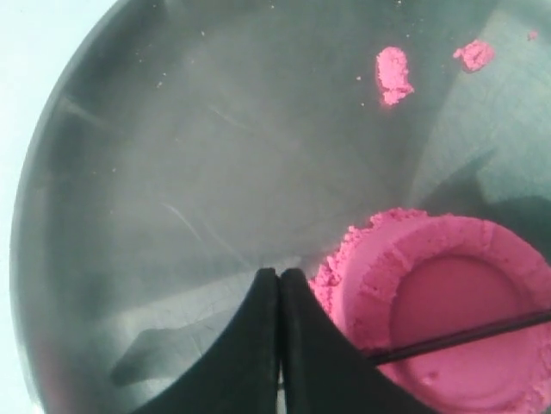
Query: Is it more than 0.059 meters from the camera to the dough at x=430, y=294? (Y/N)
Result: Y.
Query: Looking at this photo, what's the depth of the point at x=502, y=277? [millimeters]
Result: 125 millimeters.
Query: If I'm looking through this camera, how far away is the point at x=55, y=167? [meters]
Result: 0.156 meters.
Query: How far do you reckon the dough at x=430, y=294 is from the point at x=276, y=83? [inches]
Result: 3.7 inches.
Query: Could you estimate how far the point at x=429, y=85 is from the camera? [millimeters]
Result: 169 millimeters.
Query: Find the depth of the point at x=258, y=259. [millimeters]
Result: 155 millimeters.
